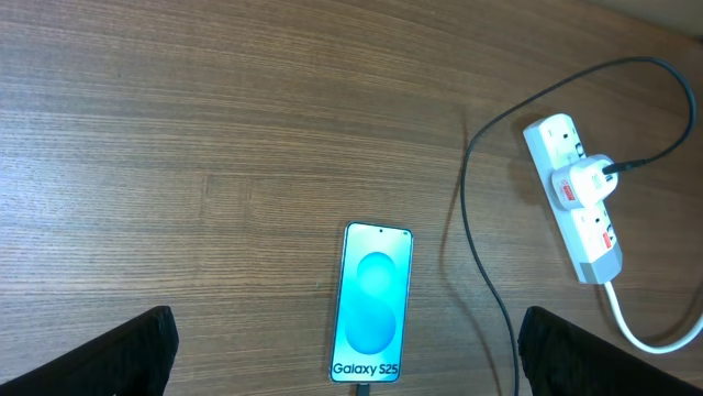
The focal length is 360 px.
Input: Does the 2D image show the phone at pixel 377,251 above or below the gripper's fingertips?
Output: Above
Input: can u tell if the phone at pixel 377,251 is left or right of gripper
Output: Right
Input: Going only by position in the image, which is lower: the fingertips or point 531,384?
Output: Point 531,384
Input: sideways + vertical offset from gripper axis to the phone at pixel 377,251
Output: Right: 0.024m, down: 0.123m
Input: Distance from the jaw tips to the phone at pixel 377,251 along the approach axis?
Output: 0.215m
